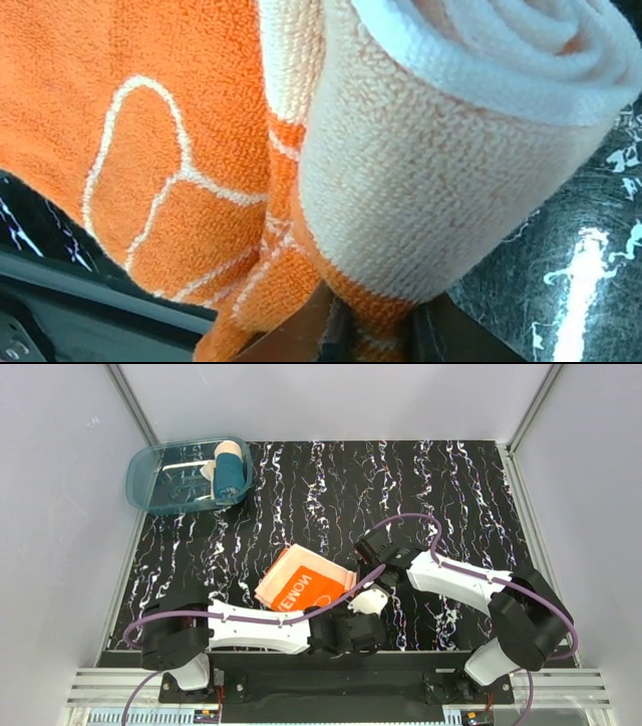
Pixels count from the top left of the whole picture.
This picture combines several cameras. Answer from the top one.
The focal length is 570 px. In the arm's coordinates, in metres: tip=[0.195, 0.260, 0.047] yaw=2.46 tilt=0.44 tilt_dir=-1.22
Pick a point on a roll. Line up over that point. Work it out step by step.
Roll: pixel (468, 136)
Where the gripper would land: (429, 191)
Error right in the picture ≈ 0.026 m
Error up in the picture ≈ 0.061 m
Picture right, in the arm's axes = (cos(yaw), sin(yaw)) = (cos(2.46), sin(2.46)) = (-0.777, 0.630)
Picture up, in the arm's axes = (-sin(yaw), cos(yaw)) = (-0.630, -0.777)
Move = error right * picture right + error up * picture up = 0.026 * (-0.777, 0.630) + 0.061 * (-0.630, -0.777) = (-0.059, -0.031) m
Target = tip + move = (0.195, 0.260) + (-0.059, -0.031) = (0.136, 0.229) m
Length of the move = sqrt((-0.059)^2 + (-0.031)^2) = 0.067 m
Already lined up (within 0.02 m)? 0.067 >= 0.02, so no
